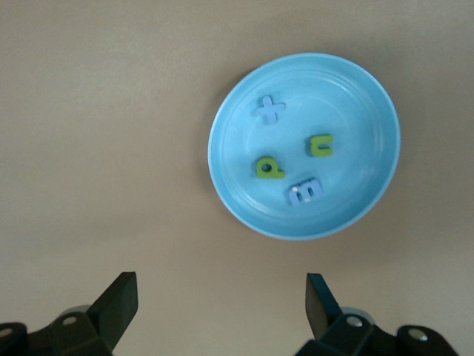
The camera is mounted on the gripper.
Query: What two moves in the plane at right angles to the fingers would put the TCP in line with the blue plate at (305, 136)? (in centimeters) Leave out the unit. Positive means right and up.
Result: +8.3, +9.7
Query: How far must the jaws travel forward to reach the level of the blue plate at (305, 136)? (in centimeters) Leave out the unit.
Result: 16.0
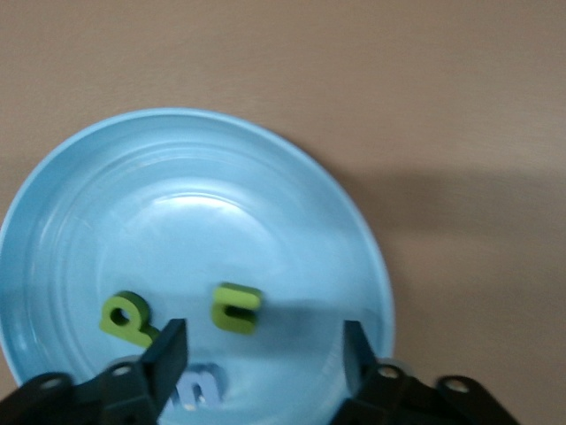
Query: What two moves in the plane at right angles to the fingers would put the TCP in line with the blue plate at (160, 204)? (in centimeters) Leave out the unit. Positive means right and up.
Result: -5.5, +6.7
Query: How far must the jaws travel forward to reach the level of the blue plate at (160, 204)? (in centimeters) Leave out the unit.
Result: 2.1
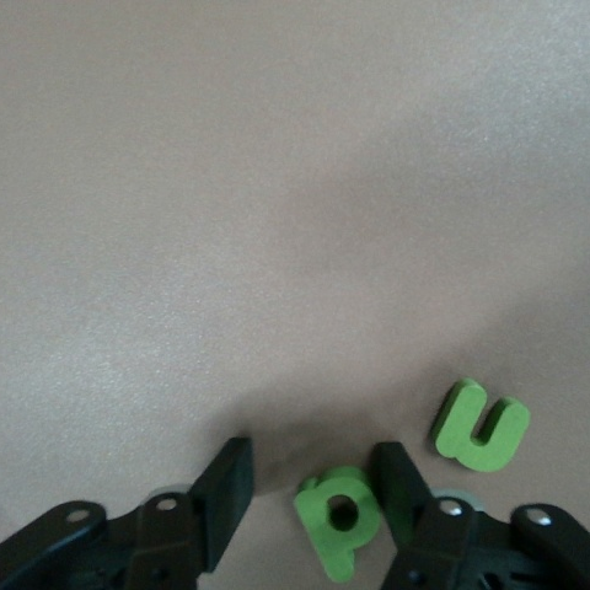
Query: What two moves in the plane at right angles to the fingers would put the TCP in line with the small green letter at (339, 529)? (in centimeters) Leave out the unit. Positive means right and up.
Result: +0.9, -0.8
